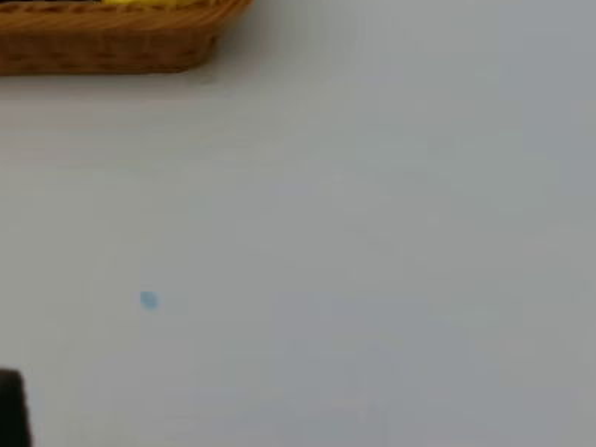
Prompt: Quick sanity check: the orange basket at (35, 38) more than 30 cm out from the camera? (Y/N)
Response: Y.

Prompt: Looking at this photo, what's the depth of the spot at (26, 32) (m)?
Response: The spot at (26, 32) sits about 0.477 m away.

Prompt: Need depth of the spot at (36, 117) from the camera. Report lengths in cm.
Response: Close to 52.0 cm.

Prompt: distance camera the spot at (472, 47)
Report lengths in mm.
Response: The depth is 563 mm.

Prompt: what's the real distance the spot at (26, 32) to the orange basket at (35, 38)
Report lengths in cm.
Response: Around 1.9 cm, point to point.

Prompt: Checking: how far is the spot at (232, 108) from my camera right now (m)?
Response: About 0.526 m from the camera.

